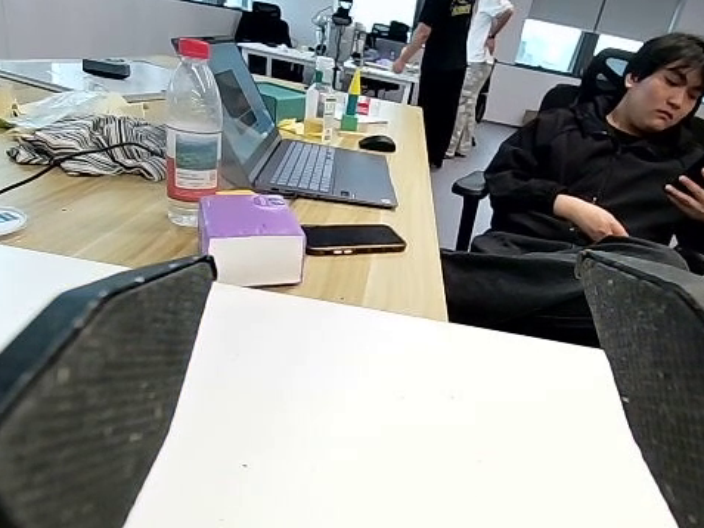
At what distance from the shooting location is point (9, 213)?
561mm

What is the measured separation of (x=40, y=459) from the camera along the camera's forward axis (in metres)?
0.056

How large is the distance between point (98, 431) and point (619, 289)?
88 mm

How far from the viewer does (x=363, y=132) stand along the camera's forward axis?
129.2 cm

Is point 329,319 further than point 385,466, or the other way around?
point 329,319

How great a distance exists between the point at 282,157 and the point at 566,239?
0.652 metres

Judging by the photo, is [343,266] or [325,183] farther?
[325,183]

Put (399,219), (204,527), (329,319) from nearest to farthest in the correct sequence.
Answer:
(204,527)
(329,319)
(399,219)

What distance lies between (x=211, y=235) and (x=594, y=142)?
0.962 m

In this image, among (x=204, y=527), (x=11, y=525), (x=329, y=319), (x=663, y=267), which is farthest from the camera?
(x=329, y=319)

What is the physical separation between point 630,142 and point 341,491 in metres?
1.070

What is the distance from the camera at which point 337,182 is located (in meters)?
0.832

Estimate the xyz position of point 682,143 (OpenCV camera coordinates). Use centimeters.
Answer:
(76.5, -27.8, 97.3)

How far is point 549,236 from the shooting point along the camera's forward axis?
100.2cm

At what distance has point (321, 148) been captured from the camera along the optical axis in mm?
1030

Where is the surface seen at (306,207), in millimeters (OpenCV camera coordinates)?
(-72, -92, 725)

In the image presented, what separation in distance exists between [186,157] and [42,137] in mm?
309

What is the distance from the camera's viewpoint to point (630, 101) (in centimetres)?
99.7

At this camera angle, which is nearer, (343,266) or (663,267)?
(663,267)

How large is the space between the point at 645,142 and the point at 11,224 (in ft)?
3.883

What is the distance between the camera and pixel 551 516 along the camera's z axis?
0.284 meters

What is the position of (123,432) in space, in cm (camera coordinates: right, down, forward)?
(-3.4, 2.5, 7.1)

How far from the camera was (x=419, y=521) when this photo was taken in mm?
272
